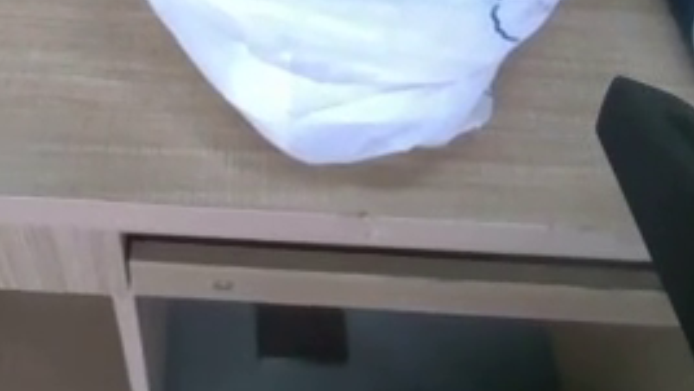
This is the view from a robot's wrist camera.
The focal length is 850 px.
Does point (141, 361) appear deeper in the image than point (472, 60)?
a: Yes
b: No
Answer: a
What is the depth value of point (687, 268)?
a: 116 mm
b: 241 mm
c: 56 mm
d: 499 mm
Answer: a
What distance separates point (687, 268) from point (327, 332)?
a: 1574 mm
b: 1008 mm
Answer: b
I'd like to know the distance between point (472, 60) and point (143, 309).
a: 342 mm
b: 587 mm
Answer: a
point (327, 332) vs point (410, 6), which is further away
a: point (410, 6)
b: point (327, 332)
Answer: b
